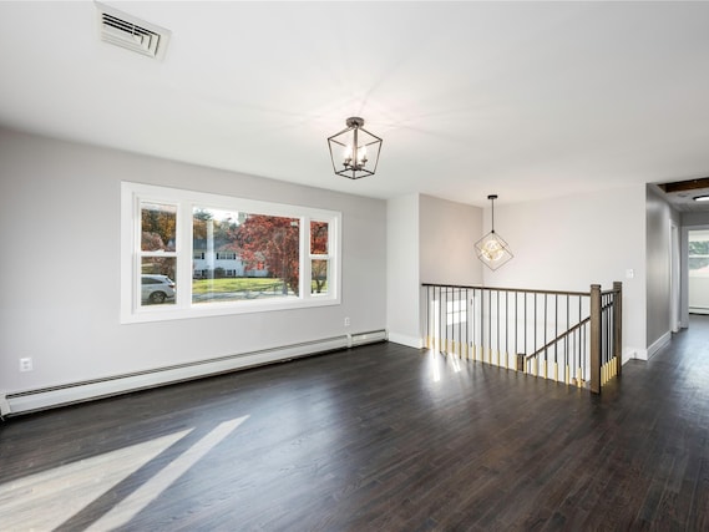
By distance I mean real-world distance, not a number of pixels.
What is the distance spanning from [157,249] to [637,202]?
624 cm

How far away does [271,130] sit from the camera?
3079 mm

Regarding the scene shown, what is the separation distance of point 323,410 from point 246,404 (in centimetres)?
76

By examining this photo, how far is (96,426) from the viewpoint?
9.85 ft

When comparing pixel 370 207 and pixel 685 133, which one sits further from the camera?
pixel 370 207

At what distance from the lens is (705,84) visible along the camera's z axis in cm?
215

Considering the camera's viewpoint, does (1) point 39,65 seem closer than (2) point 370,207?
Yes

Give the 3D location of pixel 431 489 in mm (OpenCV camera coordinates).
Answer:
(467, 1337, 2096)

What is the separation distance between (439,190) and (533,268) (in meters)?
2.34

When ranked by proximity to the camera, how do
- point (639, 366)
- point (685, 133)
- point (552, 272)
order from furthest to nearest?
point (552, 272) > point (639, 366) > point (685, 133)

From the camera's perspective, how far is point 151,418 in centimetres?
315

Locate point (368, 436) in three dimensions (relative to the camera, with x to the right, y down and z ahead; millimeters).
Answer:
(112, 1329, 2746)

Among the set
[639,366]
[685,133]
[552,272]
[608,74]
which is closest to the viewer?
[608,74]

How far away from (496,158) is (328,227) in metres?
2.66

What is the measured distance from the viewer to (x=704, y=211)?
685 centimetres

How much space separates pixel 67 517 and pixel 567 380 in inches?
174

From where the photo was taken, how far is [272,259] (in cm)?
494

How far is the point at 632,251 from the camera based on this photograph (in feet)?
15.9

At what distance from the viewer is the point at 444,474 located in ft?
7.35

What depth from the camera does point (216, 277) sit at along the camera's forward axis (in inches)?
174

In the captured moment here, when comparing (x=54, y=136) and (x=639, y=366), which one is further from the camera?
(x=639, y=366)

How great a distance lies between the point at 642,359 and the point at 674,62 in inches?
170

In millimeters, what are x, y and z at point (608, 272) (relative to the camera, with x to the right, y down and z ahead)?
(3831, 93, 5138)
